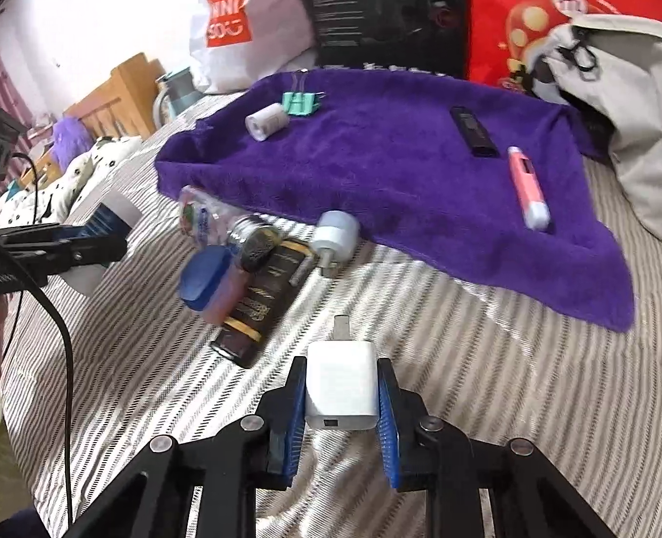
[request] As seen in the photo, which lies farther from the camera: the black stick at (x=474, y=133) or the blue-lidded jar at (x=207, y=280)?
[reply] black stick
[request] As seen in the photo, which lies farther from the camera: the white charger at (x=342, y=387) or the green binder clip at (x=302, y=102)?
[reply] green binder clip
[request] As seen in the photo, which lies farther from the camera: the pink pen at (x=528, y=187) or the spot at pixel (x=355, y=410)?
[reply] pink pen at (x=528, y=187)
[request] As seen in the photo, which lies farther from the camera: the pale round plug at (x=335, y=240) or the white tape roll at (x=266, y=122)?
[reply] white tape roll
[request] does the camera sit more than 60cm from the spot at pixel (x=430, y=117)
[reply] no
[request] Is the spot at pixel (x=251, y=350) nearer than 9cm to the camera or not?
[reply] no
